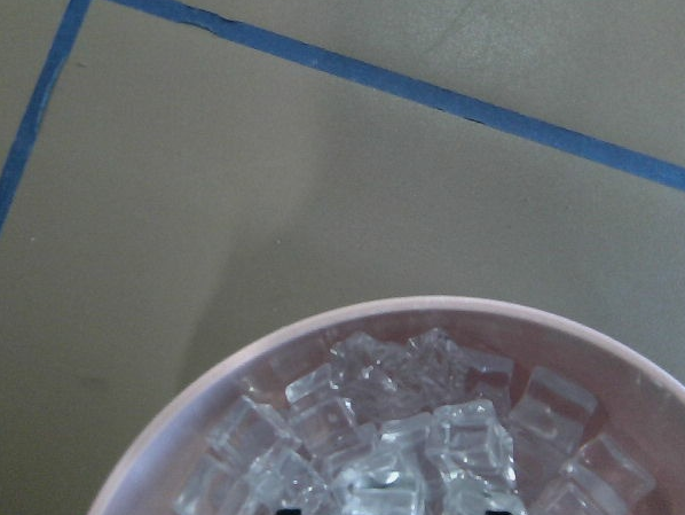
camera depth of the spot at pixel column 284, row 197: 9.5 inches
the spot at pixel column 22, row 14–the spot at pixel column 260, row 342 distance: 8.5 inches
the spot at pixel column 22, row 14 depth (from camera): 9.8 inches
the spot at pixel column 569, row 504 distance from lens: 7.1 inches
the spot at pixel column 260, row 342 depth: 5.6 inches
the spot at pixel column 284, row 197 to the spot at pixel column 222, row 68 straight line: 2.6 inches
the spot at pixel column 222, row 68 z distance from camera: 9.6 inches
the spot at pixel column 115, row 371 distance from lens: 9.5 inches
